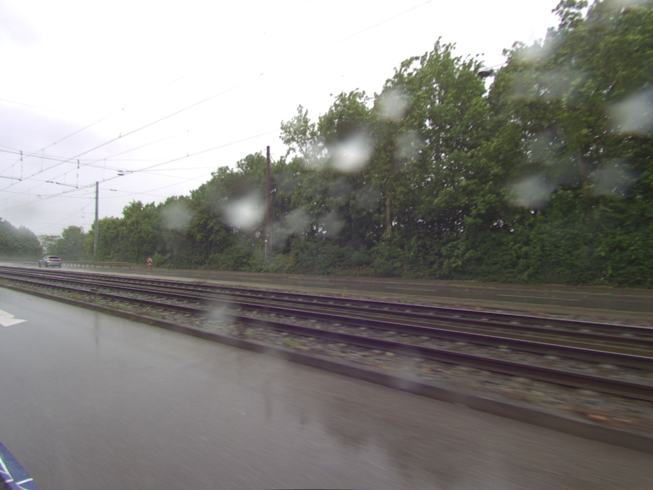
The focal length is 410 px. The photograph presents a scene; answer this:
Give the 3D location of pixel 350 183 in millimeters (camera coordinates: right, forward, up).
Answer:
(2033, 34842, 5135)

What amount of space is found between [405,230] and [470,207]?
10.0 meters

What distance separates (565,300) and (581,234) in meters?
3.54

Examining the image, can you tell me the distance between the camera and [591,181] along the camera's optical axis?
24.4m

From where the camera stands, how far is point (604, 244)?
20.9 meters

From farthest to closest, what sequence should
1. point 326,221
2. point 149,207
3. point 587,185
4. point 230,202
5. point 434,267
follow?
point 149,207 > point 230,202 > point 326,221 > point 434,267 > point 587,185

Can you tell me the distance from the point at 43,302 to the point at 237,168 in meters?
32.9

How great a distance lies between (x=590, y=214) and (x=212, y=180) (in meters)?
34.3

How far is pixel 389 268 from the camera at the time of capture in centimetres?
2886

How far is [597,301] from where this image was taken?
838 inches

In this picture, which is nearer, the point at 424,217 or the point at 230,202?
the point at 424,217

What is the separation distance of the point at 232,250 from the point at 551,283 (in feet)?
93.9

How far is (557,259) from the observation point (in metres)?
22.3

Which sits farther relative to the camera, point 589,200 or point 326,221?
point 326,221

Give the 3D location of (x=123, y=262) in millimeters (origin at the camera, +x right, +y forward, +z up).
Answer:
(-26591, 52378, -2215)

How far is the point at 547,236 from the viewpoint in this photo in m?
22.6

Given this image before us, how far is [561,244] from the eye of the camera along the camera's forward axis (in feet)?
72.9

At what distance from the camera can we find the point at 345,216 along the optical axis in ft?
107

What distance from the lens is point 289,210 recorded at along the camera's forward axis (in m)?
39.0

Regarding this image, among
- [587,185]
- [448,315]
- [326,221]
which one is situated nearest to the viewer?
[448,315]

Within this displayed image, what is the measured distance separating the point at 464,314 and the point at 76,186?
2552 centimetres

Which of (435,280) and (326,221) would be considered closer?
(435,280)

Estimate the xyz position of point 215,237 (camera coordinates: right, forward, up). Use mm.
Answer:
(-11481, 41477, 747)
